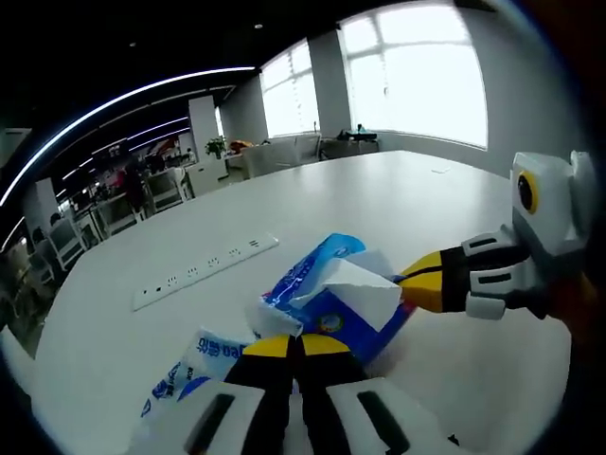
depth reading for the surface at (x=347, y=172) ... 0.84 m
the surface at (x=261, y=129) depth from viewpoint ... 3.88 m
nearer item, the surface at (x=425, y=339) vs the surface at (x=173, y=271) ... the surface at (x=425, y=339)
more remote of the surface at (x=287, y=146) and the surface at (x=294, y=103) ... the surface at (x=294, y=103)
